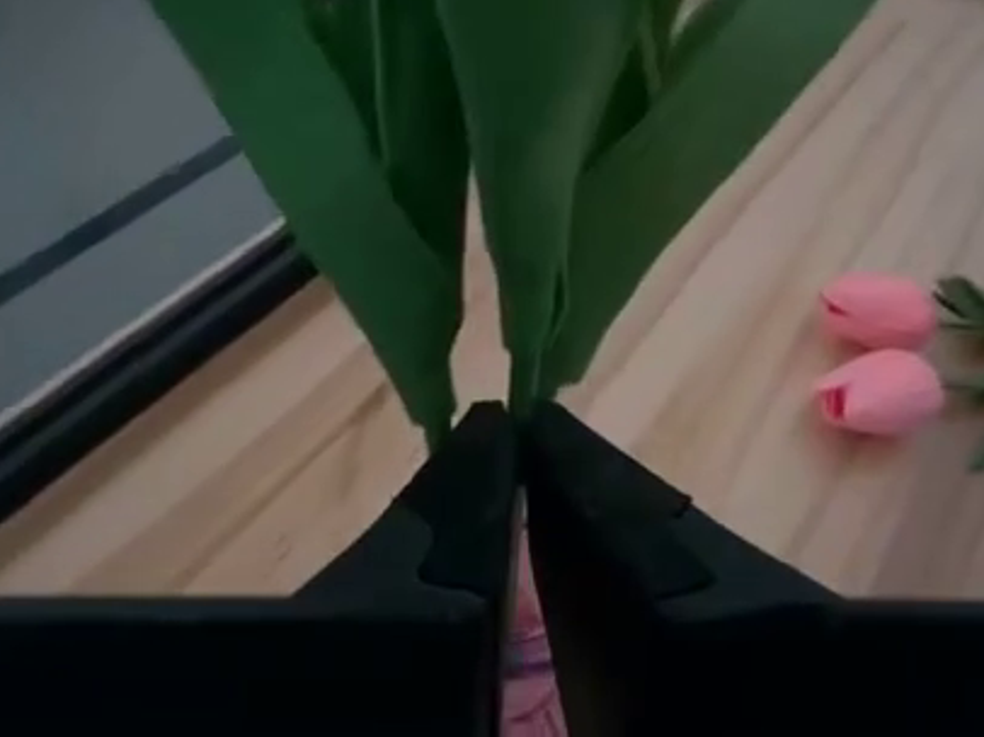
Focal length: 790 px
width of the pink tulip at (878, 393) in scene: 3 cm
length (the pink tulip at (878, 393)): 5 cm
